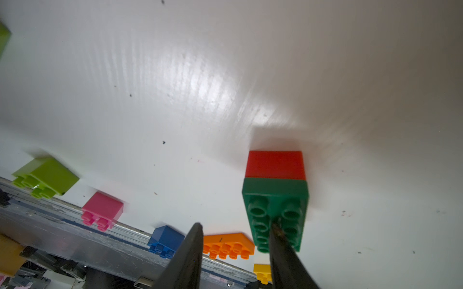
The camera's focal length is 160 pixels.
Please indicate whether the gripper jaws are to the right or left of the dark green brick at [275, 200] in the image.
left
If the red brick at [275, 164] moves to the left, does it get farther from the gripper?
no
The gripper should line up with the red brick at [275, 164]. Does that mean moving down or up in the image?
up
